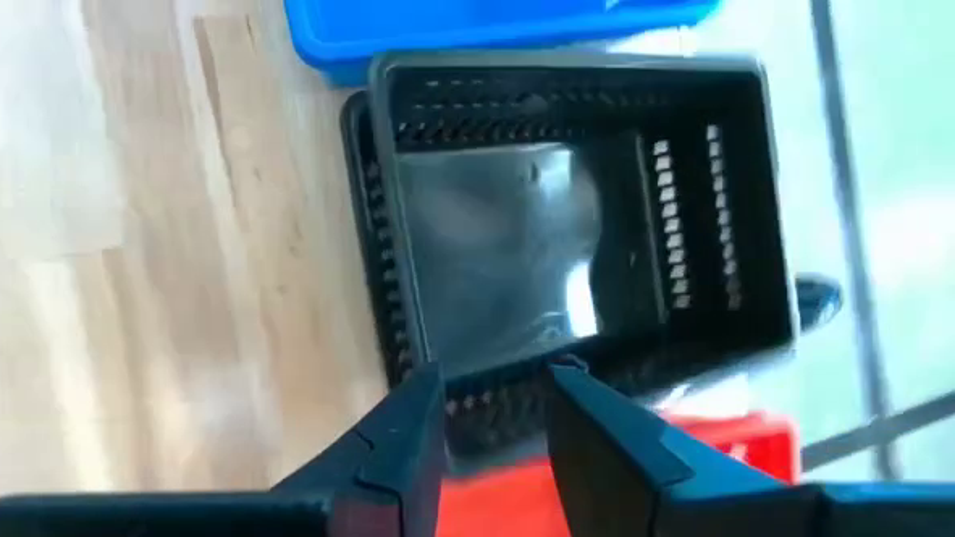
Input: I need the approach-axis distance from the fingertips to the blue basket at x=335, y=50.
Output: About 2.7 in, forward only.
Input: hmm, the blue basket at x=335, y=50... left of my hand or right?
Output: From what I can see, left.
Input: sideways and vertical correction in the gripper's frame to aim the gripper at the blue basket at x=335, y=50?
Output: It's 1.7 in left and 2.7 in up.
